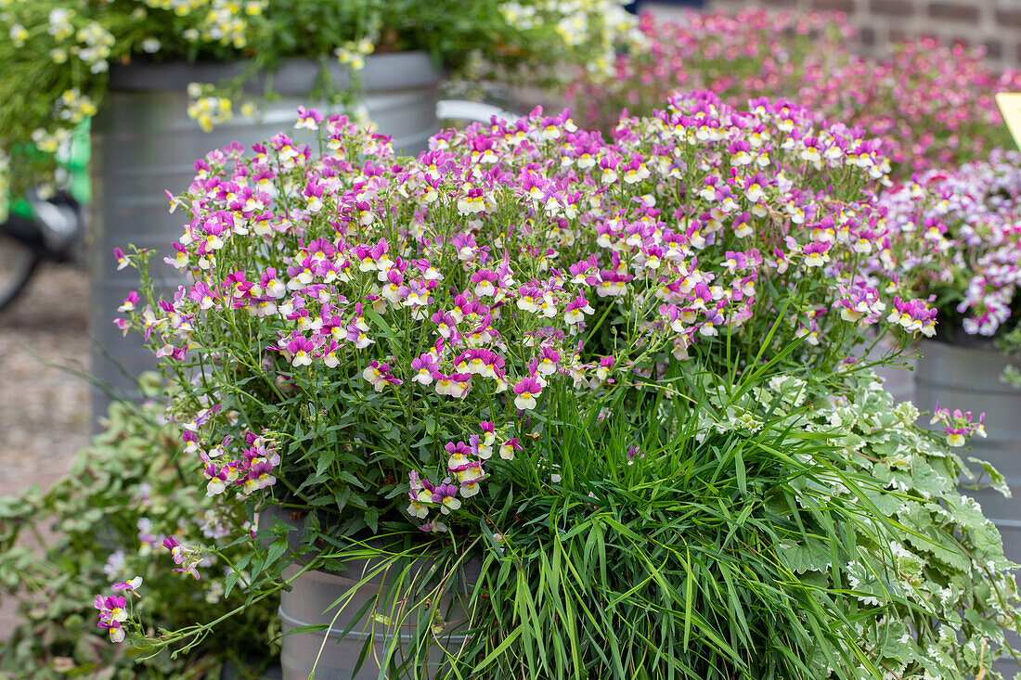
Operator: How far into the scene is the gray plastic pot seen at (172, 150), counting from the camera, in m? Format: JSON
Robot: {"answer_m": 1.613}
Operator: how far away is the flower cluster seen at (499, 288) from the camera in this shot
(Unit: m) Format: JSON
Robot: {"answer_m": 1.026}
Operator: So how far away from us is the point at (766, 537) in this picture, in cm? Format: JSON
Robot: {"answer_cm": 105.0}
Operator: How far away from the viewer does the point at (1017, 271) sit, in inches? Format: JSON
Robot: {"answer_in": 49.8}
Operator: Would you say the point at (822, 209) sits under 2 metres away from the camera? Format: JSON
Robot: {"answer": true}
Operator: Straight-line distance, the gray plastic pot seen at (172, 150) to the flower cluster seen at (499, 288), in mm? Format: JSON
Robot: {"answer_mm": 703}
